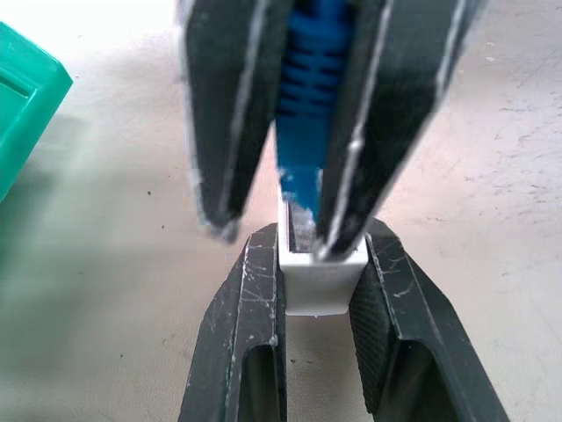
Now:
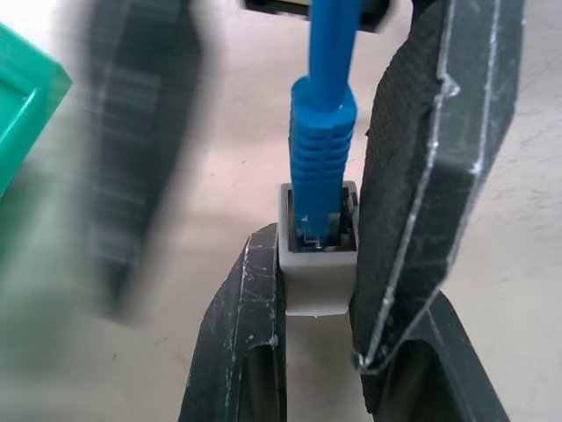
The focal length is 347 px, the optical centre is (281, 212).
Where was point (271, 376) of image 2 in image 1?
on the gripper
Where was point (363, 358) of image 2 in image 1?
moved
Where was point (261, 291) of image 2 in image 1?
on the gripper
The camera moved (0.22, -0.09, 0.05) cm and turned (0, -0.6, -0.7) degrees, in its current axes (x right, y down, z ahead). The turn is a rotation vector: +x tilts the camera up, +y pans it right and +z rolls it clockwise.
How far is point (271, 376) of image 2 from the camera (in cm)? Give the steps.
In image 1: it moves with the camera, so can't triangulate
Estimated depth ~ 6.2 cm
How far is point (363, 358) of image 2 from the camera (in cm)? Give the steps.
In image 1: it moved, so can't triangulate
Estimated depth ~ 6.3 cm
